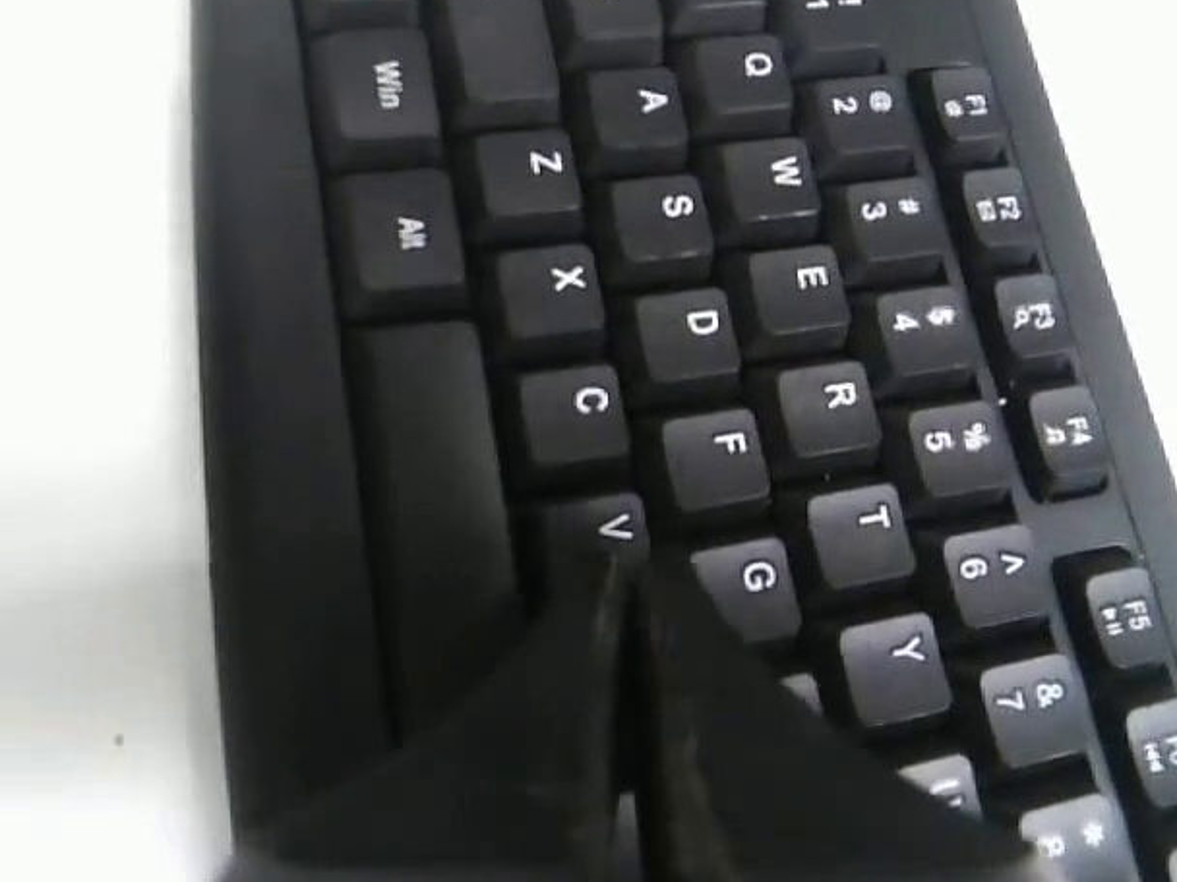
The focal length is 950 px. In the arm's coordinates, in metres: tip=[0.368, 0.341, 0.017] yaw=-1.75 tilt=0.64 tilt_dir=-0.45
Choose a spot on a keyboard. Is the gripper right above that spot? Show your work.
Keyboard: pixel (707, 269)
Spot straight below the gripper: (616, 667)
Gap right in the picture ≈ 0.015 m
Gap up in the picture ≈ 0.060 m
Picture right, in the arm's axes = (cos(yaw), sin(yaw)) = (cos(-1.75), sin(-1.75)) = (-0.178, -0.984)
Picture up, in the arm's axes = (-sin(yaw), cos(yaw)) = (0.984, -0.178)
Move = gap right · picture right + gap up · picture up = 0.015 · (-0.178, -0.984) + 0.060 · (0.984, -0.178) = (0.056, -0.025) m
Target = tip + move = (0.368, 0.341) + (0.056, -0.025) = (0.424, 0.316) m
Length of the move = √(0.056² + (-0.025)²) = 0.061 m
Lined up (within 0.02 m)? 0.061 ≥ 0.02, so no
